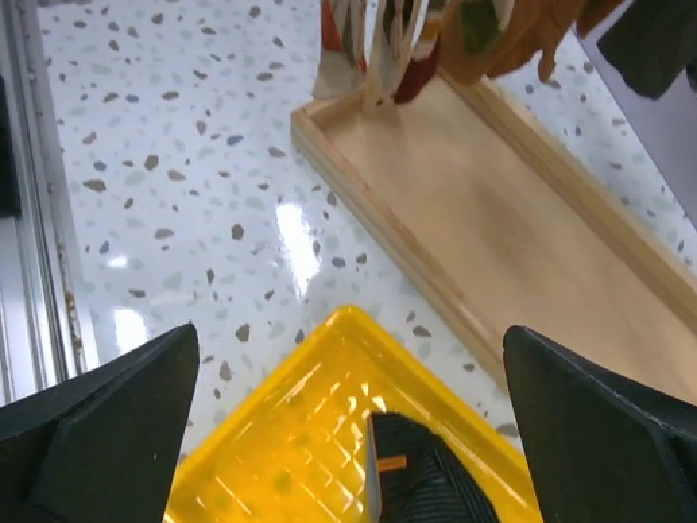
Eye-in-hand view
In the photo, does the yellow plastic tray at (266, 503) appear to the left of the hand? (yes/no)
=> yes
How deep is the yellow plastic tray at (266, 503) relative to the fingertips, in the gripper's pointing direction?
=> 6.8 cm.
